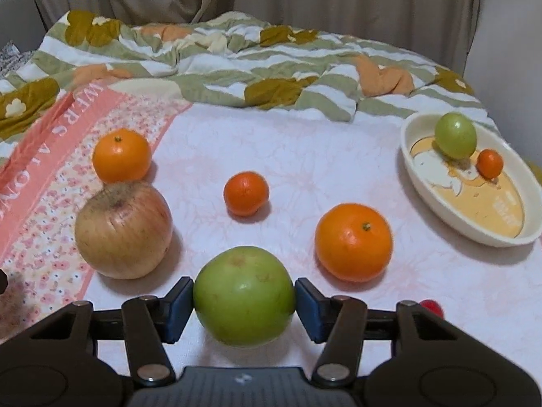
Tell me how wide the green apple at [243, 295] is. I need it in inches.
1.7 in

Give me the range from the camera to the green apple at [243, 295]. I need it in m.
0.120 m

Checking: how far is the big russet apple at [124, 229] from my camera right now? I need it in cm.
18.3 cm

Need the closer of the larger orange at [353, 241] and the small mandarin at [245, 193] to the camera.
the larger orange

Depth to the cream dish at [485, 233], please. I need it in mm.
197 mm

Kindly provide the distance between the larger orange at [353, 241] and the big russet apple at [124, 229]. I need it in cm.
14.9 cm

